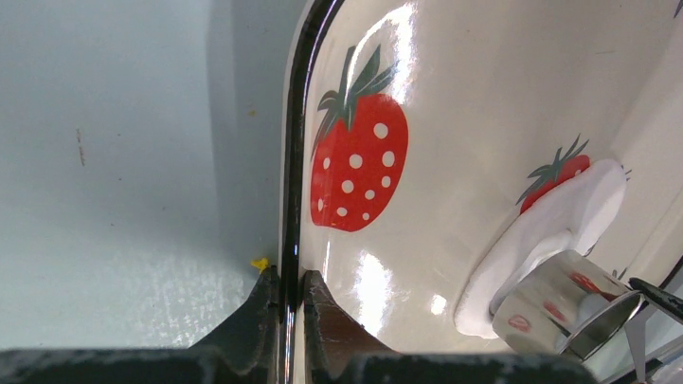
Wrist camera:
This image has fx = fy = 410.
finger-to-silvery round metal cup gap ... 15.1 centimeters.
